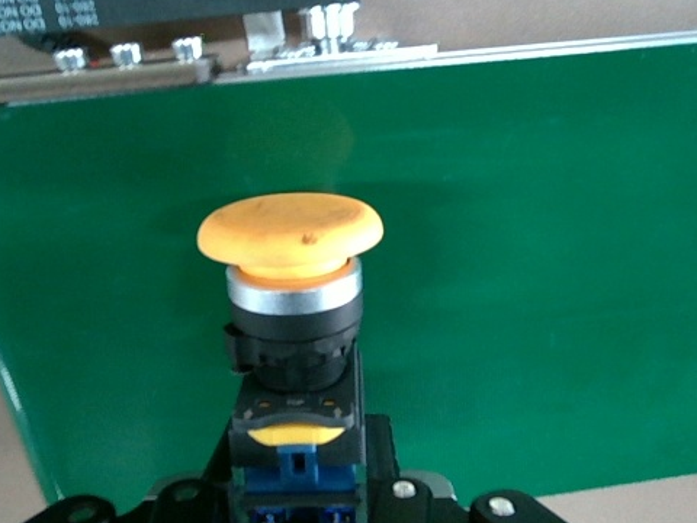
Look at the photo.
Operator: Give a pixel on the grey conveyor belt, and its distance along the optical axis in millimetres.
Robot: I can't tell, because I don't see any grey conveyor belt.
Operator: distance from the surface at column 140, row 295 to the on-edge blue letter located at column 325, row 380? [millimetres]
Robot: I don't see the on-edge blue letter anywhere in the frame.
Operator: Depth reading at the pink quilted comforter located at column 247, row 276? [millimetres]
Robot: I can't answer that: there isn't a pink quilted comforter in the photo.
